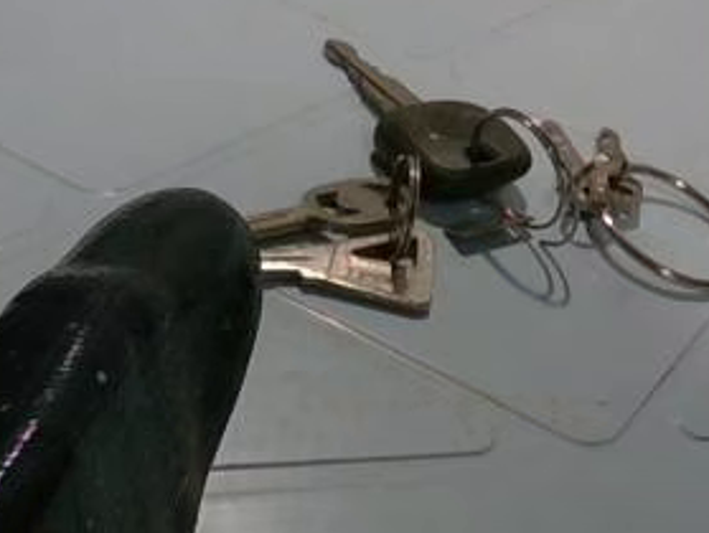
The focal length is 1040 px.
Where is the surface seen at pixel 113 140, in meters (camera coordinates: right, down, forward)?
(-0.053, -0.028, 0.239)

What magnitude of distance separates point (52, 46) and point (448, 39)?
0.116 m

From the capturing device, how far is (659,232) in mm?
254

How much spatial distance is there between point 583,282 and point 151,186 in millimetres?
96

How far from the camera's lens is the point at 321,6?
0.316 meters

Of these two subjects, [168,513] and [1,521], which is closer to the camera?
[1,521]

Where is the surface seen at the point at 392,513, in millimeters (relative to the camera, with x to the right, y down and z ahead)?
(7, 39, 172)

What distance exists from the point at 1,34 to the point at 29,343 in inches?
8.34

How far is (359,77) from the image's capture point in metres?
0.277

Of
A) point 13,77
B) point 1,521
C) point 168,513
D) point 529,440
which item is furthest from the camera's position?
point 13,77

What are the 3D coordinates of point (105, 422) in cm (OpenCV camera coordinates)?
(-1.6, 1.0, 7.1)

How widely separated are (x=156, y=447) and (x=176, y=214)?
22 mm

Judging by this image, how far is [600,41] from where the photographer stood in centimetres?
34.3

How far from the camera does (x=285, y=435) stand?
18.1 centimetres

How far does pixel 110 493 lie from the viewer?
7.3 centimetres

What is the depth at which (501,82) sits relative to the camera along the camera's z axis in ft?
0.984

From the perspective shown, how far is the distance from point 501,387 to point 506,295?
0.028m

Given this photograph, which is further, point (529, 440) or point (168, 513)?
point (529, 440)

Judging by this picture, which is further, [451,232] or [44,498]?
[451,232]

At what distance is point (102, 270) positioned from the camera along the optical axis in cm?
8.2

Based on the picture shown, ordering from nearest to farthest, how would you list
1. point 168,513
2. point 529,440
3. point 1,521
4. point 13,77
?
point 1,521 < point 168,513 < point 529,440 < point 13,77

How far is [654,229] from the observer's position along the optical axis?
0.834 feet

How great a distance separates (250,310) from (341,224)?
12.1 cm
